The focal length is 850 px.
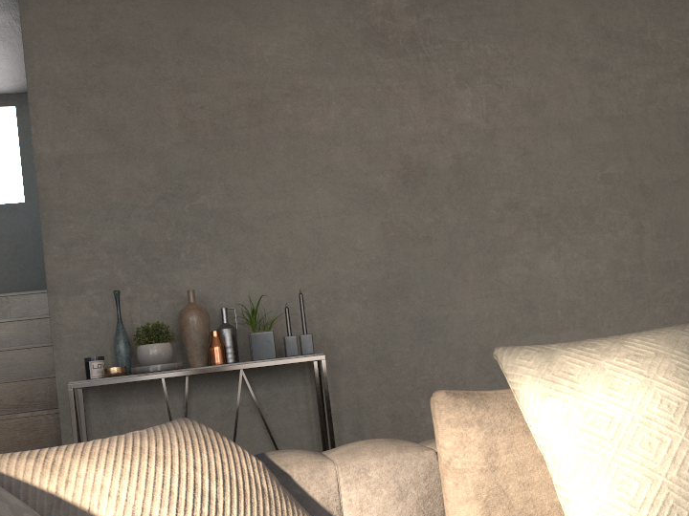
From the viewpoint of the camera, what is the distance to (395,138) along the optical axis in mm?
4302

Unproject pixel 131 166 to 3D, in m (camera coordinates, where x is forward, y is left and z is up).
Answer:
(4.06, 1.00, 0.43)

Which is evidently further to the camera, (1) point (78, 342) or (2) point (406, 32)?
(2) point (406, 32)

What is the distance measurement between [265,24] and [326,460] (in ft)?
10.0

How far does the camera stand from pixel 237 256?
4085mm

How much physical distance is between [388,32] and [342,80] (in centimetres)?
36

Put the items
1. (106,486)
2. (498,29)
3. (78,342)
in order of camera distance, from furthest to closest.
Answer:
(498,29) → (78,342) → (106,486)

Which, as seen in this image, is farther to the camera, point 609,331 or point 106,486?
point 609,331

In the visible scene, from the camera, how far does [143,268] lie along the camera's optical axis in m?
4.00

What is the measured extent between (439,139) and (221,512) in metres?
3.26

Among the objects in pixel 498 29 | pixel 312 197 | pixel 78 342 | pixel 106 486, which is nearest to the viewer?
pixel 106 486

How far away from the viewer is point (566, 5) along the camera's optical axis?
180 inches

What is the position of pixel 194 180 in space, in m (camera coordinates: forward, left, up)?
(4.10, 0.71, 0.37)

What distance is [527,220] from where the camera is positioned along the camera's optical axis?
4.36 meters

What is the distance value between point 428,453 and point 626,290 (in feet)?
9.96

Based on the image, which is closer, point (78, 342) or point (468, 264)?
point (78, 342)

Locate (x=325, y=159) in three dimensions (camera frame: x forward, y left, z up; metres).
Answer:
(4.23, 0.09, 0.49)

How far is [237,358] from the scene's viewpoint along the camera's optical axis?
12.8 feet

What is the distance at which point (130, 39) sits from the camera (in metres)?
4.15

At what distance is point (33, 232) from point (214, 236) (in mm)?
2034

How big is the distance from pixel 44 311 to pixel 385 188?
2354 mm

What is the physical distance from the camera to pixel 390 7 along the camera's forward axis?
14.4 ft

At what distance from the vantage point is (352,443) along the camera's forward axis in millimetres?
1775
